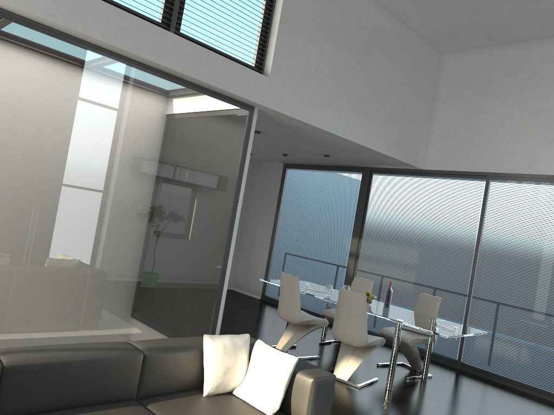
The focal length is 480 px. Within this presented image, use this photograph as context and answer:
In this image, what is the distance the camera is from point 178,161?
4488 millimetres

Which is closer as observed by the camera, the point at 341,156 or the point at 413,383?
the point at 413,383

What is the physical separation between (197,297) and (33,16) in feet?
9.21

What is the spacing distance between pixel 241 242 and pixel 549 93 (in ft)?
20.0

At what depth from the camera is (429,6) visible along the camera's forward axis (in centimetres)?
596

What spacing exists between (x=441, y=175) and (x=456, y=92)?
1237 millimetres

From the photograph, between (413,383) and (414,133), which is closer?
(413,383)

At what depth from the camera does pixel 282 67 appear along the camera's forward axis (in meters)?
5.08

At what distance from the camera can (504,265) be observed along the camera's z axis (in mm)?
6249

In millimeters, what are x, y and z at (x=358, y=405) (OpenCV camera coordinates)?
(758, 1829, 4437)

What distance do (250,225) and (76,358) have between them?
24.1 ft

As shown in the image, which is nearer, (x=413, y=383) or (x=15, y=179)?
(x=15, y=179)

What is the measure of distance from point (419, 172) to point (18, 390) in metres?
6.20

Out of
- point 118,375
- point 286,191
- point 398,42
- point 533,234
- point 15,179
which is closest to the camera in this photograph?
point 118,375

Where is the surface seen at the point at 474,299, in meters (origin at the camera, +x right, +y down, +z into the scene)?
(2.66, 1.24, 6.45)

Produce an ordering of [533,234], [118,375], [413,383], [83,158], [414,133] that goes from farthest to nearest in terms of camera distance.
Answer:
1. [414,133]
2. [533,234]
3. [413,383]
4. [83,158]
5. [118,375]

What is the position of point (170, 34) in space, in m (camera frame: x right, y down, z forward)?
(-0.92, -1.49, 4.14)

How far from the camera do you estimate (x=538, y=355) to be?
5.83 m

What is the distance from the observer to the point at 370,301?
578 centimetres

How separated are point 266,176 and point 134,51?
5.92 meters

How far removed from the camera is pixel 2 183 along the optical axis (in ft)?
11.5

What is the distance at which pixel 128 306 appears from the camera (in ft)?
14.0

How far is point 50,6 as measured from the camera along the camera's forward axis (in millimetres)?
3454
